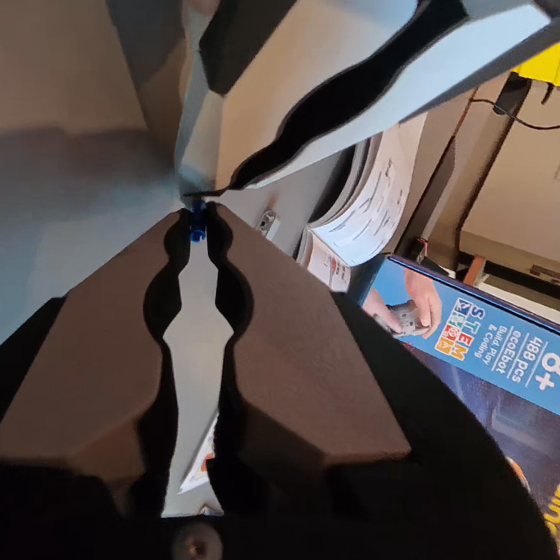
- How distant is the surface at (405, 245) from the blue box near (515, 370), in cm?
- 21.6 centimetres
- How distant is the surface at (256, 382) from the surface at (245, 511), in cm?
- 20.5 centimetres
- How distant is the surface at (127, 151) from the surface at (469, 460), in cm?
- 11.4 centimetres
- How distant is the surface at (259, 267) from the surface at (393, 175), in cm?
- 23.6 centimetres
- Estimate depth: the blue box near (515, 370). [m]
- 0.401 metres
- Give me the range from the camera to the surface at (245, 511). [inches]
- 9.8 inches
